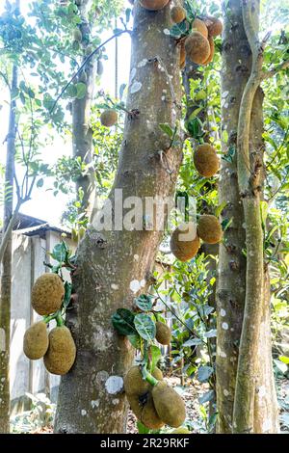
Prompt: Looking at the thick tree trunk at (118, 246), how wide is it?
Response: 1.1 ft

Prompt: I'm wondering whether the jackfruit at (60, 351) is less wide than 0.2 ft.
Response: no

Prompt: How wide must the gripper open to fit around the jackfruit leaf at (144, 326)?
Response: 0.3 ft

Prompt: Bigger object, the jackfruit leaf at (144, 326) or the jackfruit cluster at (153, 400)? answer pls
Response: the jackfruit cluster

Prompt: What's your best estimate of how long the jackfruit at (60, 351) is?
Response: 0.7 ft

